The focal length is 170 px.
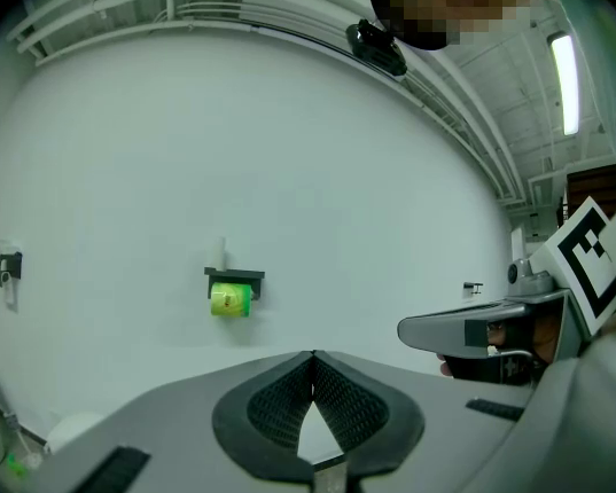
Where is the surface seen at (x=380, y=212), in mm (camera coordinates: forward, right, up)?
(797, 346, 168)

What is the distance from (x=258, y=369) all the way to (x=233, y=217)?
0.566 meters

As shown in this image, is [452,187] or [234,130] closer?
[234,130]

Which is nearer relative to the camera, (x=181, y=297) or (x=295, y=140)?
(x=181, y=297)

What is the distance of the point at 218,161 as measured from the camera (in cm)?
56.4

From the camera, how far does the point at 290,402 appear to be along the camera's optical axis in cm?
7.1

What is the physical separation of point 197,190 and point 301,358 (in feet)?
2.070

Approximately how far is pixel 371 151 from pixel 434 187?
0.578 meters

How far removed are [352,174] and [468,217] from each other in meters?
1.315

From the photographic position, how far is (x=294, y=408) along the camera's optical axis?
7.3 cm

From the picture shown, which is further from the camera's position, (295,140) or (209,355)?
(295,140)

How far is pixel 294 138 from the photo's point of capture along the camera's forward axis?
0.680 metres

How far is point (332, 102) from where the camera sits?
786 mm

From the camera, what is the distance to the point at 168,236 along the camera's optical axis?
1.582 ft

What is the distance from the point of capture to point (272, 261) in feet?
1.954

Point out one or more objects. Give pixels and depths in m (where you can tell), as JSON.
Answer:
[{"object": "green roll", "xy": [228, 300], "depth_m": 0.416}, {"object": "small metal fitting", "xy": [5, 266]}]

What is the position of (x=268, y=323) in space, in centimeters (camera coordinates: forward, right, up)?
(56.3, -13.8, -26.9)

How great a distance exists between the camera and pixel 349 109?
822mm
